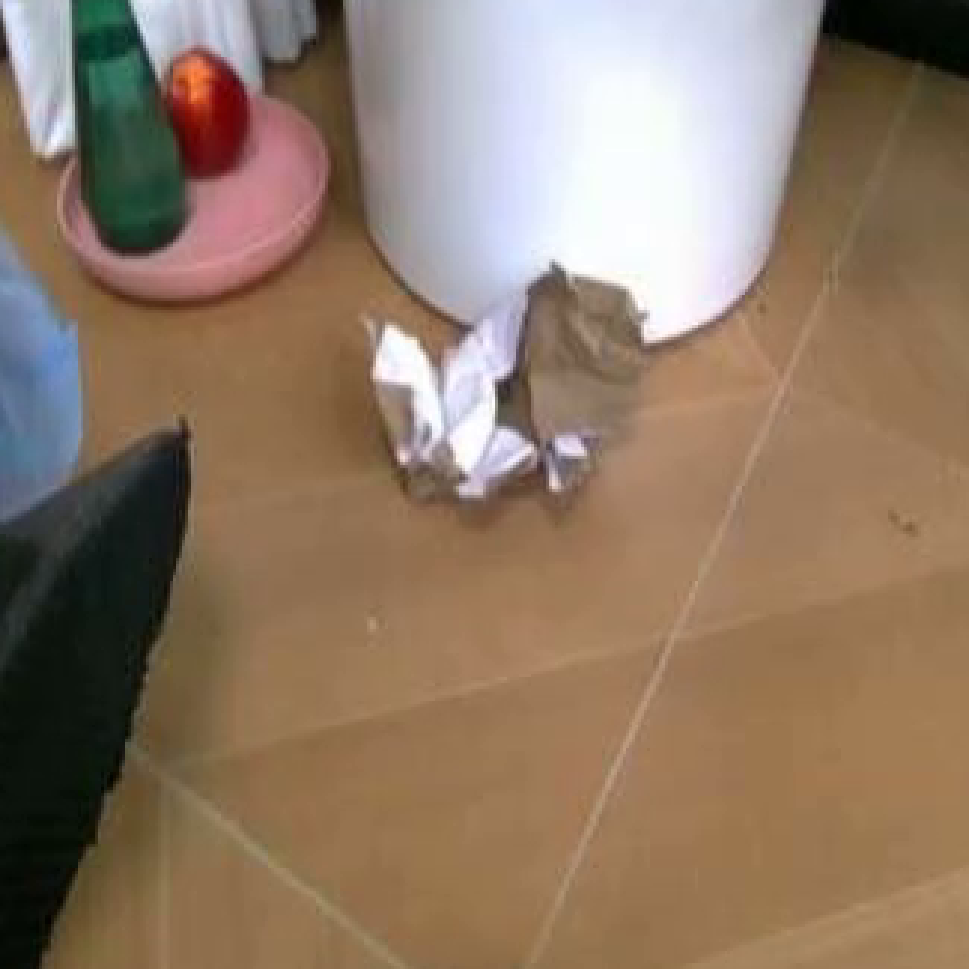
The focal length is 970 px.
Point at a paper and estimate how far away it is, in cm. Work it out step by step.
Pixel: (538, 386)
Edges: (388, 432), (641, 354)
Apparent span = √((641 - 388)² + (432 - 354)²) = 265 px
Actual span ≈ 16.4 cm
Distance from the camera = focal length × actual span / apparent span = 970 × 16.4 / 265 = 60.0 cm
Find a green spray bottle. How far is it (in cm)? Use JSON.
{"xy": [126, 141], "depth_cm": 72.8}
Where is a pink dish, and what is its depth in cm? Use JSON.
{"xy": [251, 216], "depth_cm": 79.3}
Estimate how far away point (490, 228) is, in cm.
65.6
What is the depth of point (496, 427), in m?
0.610
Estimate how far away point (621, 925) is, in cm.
46.9
